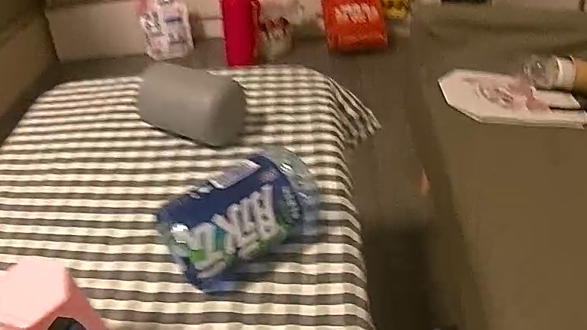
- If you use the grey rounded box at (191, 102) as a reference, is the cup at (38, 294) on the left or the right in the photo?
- Left
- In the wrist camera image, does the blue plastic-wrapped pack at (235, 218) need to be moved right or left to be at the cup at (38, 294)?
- Left
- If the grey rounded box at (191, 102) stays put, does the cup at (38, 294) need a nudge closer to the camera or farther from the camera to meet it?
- Farther
